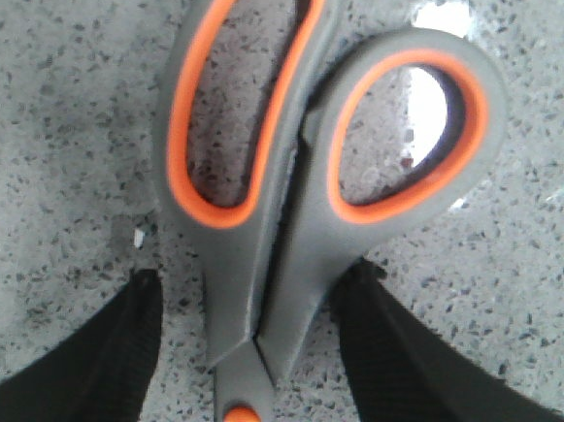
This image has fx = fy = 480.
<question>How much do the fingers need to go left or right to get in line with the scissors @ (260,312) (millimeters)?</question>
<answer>2 millimeters to the right</answer>
